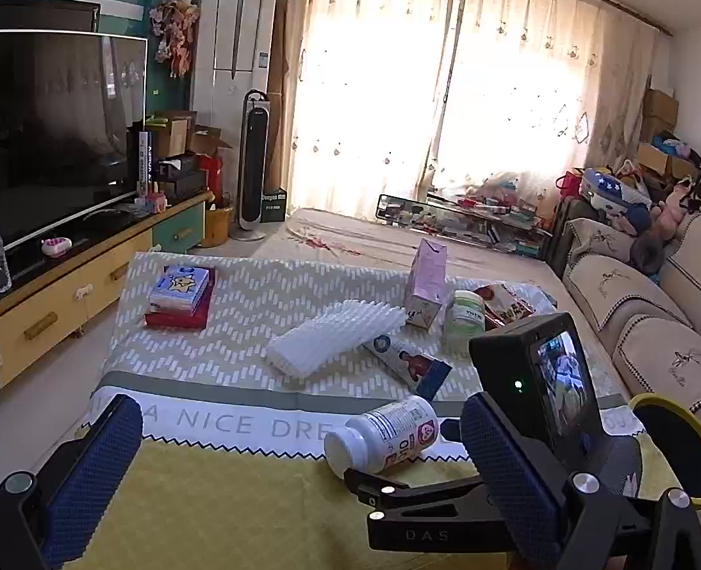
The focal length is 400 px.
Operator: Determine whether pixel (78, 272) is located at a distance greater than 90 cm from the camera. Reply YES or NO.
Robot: YES.
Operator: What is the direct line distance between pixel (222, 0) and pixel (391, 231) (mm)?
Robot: 1911 mm.
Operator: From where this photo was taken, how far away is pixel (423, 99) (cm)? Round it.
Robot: 262 cm.
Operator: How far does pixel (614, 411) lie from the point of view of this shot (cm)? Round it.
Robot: 39 cm.
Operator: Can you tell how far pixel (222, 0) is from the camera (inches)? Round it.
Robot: 77 in.
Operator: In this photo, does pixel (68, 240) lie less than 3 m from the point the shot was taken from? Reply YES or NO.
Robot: YES.
